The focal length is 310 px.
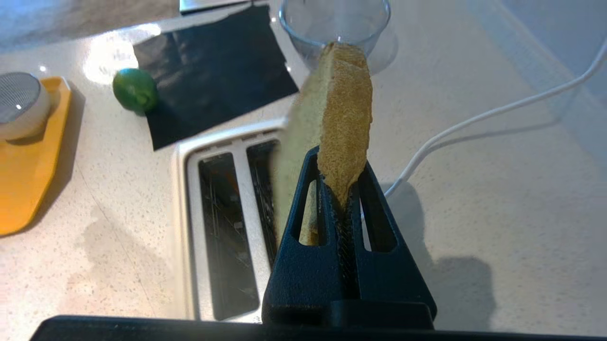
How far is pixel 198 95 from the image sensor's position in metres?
0.52

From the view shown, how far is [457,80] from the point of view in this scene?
1.636 ft

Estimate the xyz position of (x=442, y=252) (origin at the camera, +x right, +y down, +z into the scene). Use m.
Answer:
(0.163, 0.097, 0.365)

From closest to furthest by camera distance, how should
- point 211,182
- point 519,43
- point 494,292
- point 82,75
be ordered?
point 211,182, point 494,292, point 519,43, point 82,75

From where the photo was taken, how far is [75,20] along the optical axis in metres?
2.05

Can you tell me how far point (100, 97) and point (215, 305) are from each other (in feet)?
1.62

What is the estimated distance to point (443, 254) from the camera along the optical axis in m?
0.36

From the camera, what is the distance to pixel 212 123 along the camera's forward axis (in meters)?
0.48

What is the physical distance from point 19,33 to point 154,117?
2393mm

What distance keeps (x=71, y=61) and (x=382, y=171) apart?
2.030 feet

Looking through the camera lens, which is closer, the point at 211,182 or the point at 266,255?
the point at 266,255

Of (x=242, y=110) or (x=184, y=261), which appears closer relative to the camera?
(x=184, y=261)

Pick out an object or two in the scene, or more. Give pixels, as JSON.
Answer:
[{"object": "bread", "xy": [344, 109]}]

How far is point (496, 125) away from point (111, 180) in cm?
57.1

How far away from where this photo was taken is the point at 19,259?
390 mm

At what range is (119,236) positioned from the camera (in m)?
0.40

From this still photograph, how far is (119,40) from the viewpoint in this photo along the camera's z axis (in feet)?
2.00

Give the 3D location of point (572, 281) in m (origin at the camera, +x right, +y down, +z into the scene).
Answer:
(0.300, 0.124, 0.342)
